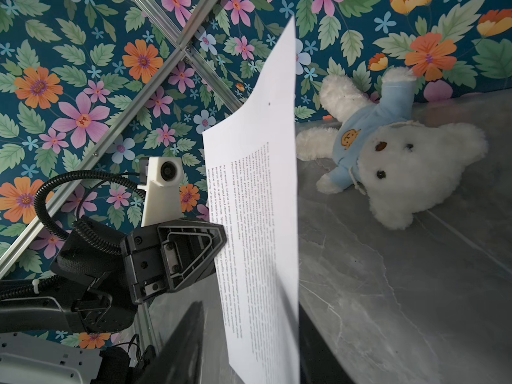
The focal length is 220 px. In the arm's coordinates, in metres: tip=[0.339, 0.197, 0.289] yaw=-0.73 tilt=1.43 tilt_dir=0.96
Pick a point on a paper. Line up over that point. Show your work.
Paper: pixel (257, 348)
Where the gripper would land: below the picture
Gap right in the picture ≈ -0.038 m
Gap up in the picture ≈ 0.013 m
Picture right, in the arm's axes = (cos(yaw), sin(yaw)) = (cos(-0.73), sin(-0.73)) = (0.745, -0.667)
Picture up, in the arm's axes = (-sin(yaw), cos(yaw)) = (0.667, 0.745)
Move = gap right × picture right + gap up × picture up = -0.038 × (0.745, -0.667) + 0.013 × (0.667, 0.745) = (-0.020, 0.035) m
New position = tip + move = (0.339, 0.197) + (-0.020, 0.035) = (0.319, 0.232) m
Length of the move = √((-0.020)² + 0.035²) = 0.040 m
Lined up before moving (within 0.02 m)? 0.040 ≥ 0.02, so no
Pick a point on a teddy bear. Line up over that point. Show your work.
Teddy bear: pixel (408, 160)
Where the gripper would land: below the picture
Gap right in the picture ≈ 0.136 m
Gap up in the picture ≈ 0.200 m
Picture right, in the arm's axes = (cos(yaw), sin(yaw)) = (cos(-0.73), sin(-0.73)) = (0.745, -0.667)
Picture up, in the arm's axes = (-sin(yaw), cos(yaw)) = (0.667, 0.745)
Move = gap right × picture right + gap up × picture up = 0.136 × (0.745, -0.667) + 0.200 × (0.667, 0.745) = (0.235, 0.058) m
New position = tip + move = (0.339, 0.197) + (0.235, 0.058) = (0.574, 0.255) m
Length of the move = √(0.235² + 0.058²) = 0.242 m
Lined up before moving (within 0.02 m)? 0.242 ≥ 0.02, so no
